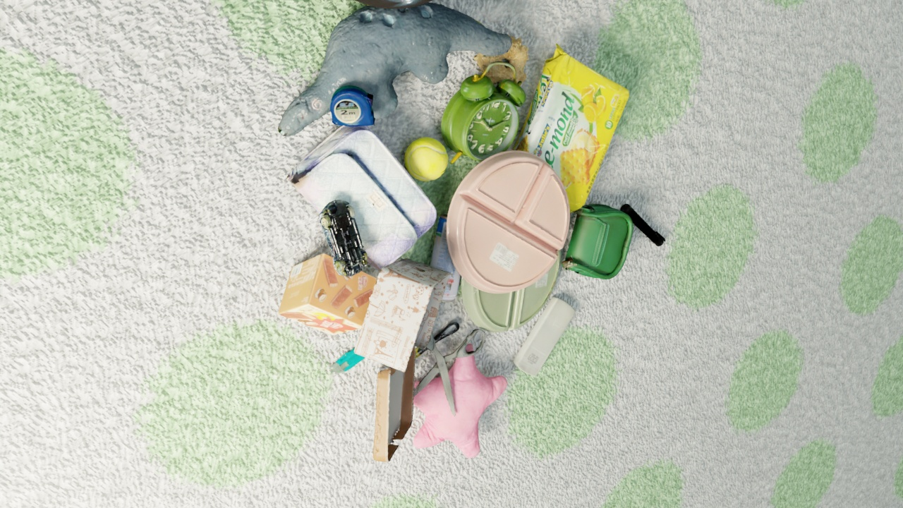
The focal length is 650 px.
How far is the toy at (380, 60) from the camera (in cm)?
88.2
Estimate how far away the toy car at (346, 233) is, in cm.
87.7
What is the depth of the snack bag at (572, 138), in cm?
107.2
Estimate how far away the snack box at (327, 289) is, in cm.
91.9
